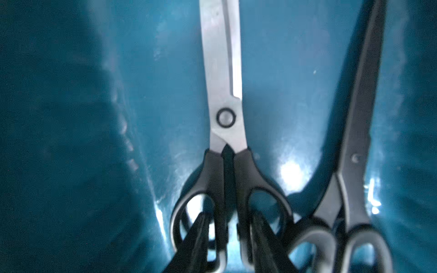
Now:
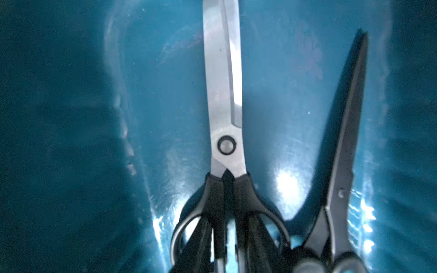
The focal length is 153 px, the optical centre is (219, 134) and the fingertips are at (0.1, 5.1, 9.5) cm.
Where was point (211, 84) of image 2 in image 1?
[208, 55]
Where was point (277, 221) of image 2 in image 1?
[278, 197]
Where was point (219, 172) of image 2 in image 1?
[218, 147]
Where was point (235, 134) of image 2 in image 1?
[234, 106]
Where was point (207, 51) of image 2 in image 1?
[204, 21]
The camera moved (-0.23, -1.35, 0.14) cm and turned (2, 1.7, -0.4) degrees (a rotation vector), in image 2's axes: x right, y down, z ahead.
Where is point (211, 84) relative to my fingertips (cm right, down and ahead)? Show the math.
Match in image 1: (208, 55)
Lens distortion: small
Without the rotation = (208, 55) rotated by (-2, -1.7, 0.4) degrees = (204, 61)
Disparity in y = 61 − 84 = -23 px
Pixels from centre = 61 − 134 = -73 px
Depth = (focal length × move down − pixels from centre × move ahead) ÷ disparity = (153 × (-1.35) − (-73) × 0.14) ÷ (-23) = (-206.55 − (-10.22)) ÷ (-23) = -196.33 ÷ (-23) = 8.5 cm
Right of the camera ≈ -0.5 cm
Down from the camera ≈ -2.6 cm
Offset = (right, down, depth) − fingertips = (-0.5, -2.6, 8.5) − (0.1, 5.1, 9.5) = (-0.6, -7.7, -1.0) cm
Between the fingers? no
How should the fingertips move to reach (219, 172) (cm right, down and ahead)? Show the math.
Match in image 1: (218, 147)
Lens distortion: small, but non-square pixels can throw off triangulation
Depth by eye ≈ 8.5 cm
Right of the camera = (x − centre x) × depth ÷ focal length = (219 − 219) × 8.5 ÷ 153 = 0.0 cm
Down from the camera = (y − centre y) × depth ÷ focal length = (172 − 134) × 8.5 ÷ 153 = 2.1 cm
Offset = (right, down, depth) − fingertips = (0.0, 2.1, 8.5) − (0.1, 5.1, 9.5) = (-0.1, -3.0, -1.0) cm
Between the fingers? no
